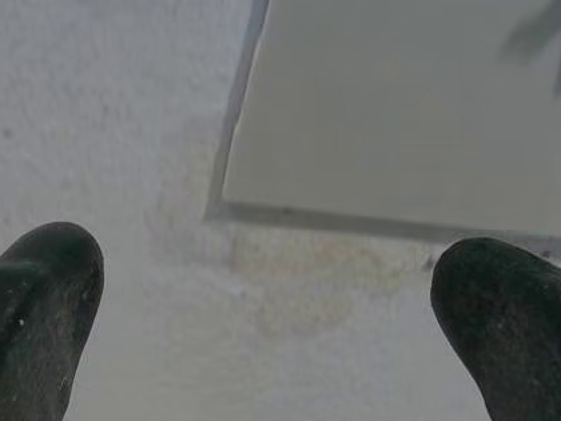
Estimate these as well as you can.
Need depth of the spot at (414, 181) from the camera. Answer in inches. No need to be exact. Around 8in
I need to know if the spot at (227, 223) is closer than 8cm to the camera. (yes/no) No
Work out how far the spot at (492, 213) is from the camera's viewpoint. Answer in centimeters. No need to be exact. Around 23cm
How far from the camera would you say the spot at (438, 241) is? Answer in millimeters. Around 230mm
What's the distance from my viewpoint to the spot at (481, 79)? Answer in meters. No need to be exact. Around 0.20m
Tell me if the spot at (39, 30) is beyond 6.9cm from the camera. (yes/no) Yes
